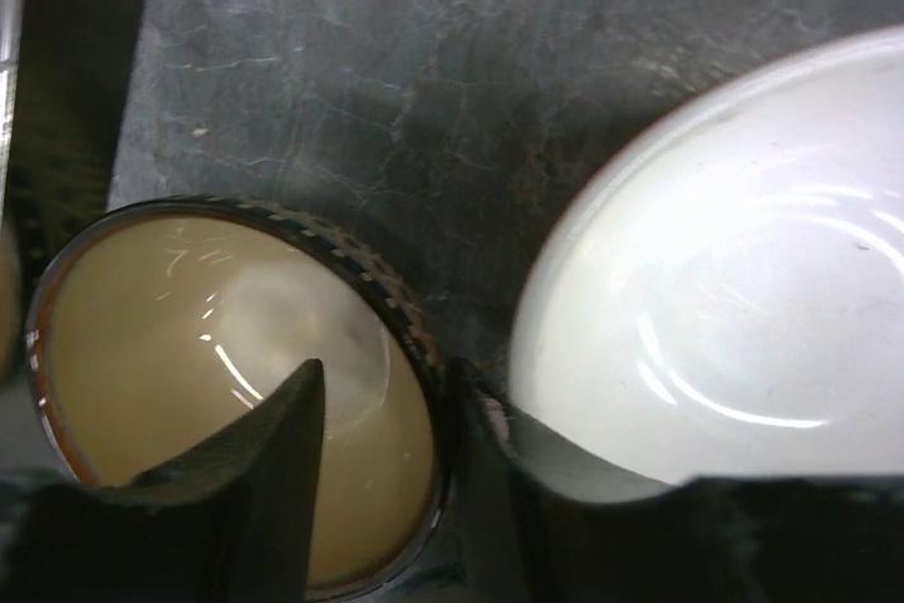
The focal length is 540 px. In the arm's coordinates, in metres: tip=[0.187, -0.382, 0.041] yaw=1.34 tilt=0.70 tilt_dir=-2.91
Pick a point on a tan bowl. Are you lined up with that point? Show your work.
Tan bowl: pixel (209, 289)
Where the gripper would land if lowered vertically: (417, 339)
Gap right in the picture ≈ -0.049 m
Gap up in the picture ≈ 0.020 m
Picture right, in the arm's axes = (cos(yaw), sin(yaw)) = (cos(1.34), sin(1.34)) = (0.229, 0.973)
Picture up, in the arm's axes = (-sin(yaw), cos(yaw)) = (-0.973, 0.229)
Move = gap right * picture right + gap up * picture up = -0.049 * (0.229, 0.973) + 0.020 * (-0.973, 0.229) = (-0.031, -0.043) m
New position = tip + move = (0.187, -0.382) + (-0.031, -0.043) = (0.156, -0.425) m
Length of the move = sqrt((-0.031)^2 + (-0.043)^2) = 0.053 m
Lined up (within 0.02 m)? 0.053 >= 0.02, so no
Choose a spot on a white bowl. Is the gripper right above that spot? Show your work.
White bowl: pixel (715, 358)
Where the gripper would land if lowered vertically: (417, 339)
Gap right in the picture ≈ 0.083 m
Gap up in the picture ≈ 0.007 m, ignoring height (the point only appears below the landing spot because of the viewpoint)
Picture right, in the arm's axes = (cos(yaw), sin(yaw)) = (cos(1.34), sin(1.34)) = (0.229, 0.973)
Picture up, in the arm's axes = (-sin(yaw), cos(yaw)) = (-0.973, 0.229)
Move = gap right * picture right + gap up * picture up = 0.083 * (0.229, 0.973) + 0.007 * (-0.973, 0.229) = (0.012, 0.082) m
New position = tip + move = (0.187, -0.382) + (0.012, 0.082) = (0.199, -0.300) m
Length of the move = sqrt(0.012^2 + 0.082^2) = 0.083 m
Lined up (within 0.02 m)? 0.083 >= 0.02, so no
